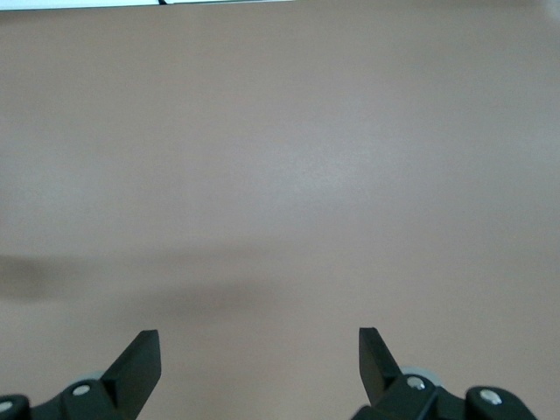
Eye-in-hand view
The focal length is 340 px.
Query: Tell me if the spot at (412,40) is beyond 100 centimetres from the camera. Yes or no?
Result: no
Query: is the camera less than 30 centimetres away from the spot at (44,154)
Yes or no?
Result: no
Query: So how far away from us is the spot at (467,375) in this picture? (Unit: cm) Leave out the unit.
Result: 62.6
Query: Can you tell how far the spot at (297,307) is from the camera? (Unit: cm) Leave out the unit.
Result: 61.5
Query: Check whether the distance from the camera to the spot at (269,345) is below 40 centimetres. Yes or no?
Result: no
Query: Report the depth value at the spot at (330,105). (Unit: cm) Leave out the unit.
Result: 60.4
